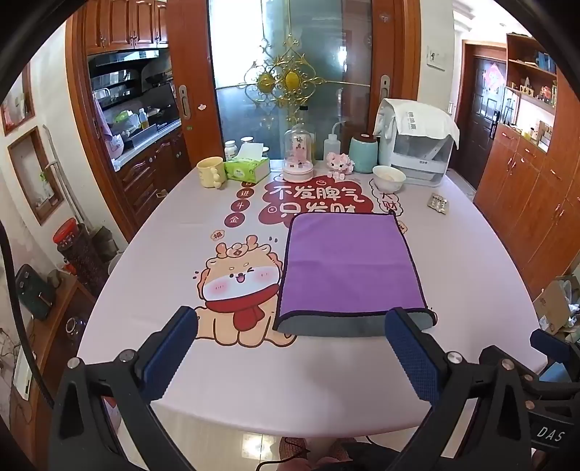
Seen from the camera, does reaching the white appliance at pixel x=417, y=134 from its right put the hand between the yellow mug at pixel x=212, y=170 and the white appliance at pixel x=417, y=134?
No.
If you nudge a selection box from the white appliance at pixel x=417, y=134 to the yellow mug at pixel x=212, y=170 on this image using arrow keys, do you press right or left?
Left.
